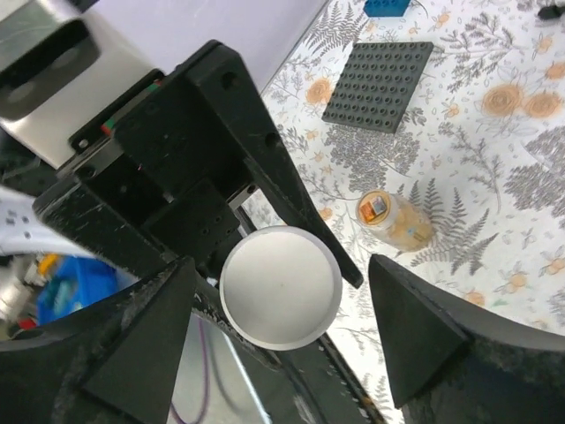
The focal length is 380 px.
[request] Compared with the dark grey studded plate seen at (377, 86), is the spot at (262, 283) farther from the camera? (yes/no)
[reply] No.
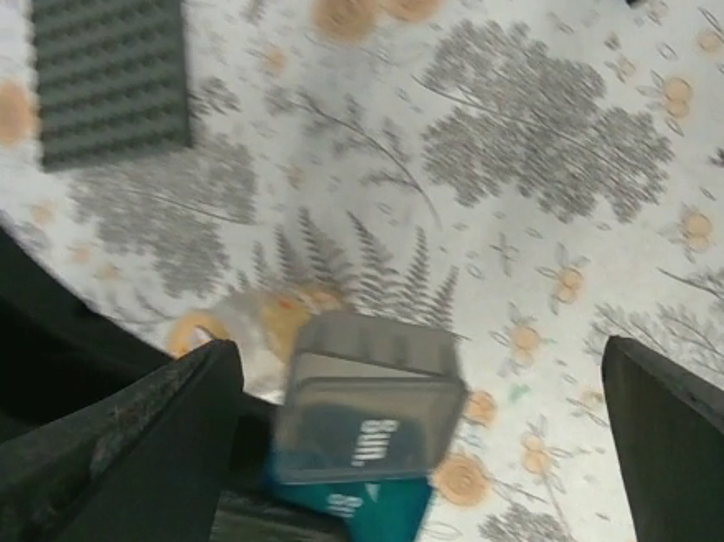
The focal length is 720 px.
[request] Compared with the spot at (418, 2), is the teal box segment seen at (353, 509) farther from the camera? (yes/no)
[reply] No.
